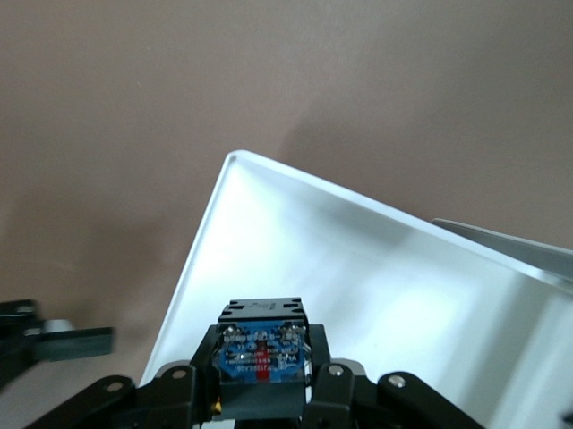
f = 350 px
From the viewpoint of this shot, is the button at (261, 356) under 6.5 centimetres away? no
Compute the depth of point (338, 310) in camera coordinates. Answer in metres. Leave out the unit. 0.27
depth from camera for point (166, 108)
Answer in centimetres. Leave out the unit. 28
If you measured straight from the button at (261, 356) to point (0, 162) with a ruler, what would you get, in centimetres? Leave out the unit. 29
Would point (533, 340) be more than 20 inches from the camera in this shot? no
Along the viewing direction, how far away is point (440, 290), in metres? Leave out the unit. 0.26
